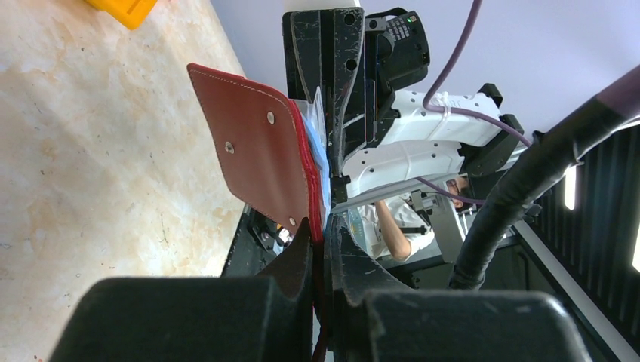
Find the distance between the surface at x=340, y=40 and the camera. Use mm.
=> 225 millimetres
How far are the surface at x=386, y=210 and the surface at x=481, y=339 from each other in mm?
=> 1581 millimetres
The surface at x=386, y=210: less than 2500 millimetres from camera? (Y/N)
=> Y
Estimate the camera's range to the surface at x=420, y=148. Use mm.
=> 512 millimetres
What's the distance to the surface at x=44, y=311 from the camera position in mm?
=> 192 millimetres
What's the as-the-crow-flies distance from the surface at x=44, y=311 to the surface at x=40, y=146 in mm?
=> 108 millimetres
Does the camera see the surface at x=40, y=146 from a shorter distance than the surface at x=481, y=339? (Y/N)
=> N
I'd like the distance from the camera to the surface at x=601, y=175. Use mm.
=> 2862 millimetres
